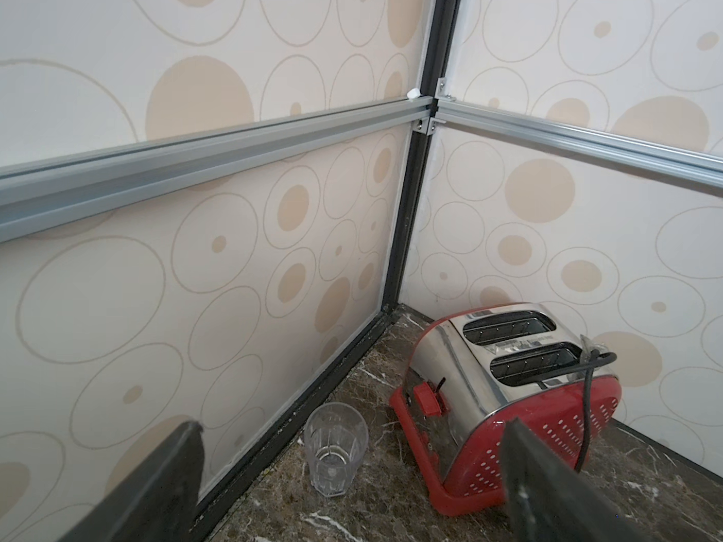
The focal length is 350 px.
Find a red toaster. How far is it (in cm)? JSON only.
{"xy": [499, 365], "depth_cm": 43.5}
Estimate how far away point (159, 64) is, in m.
0.26
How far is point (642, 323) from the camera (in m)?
0.57
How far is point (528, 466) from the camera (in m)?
0.08
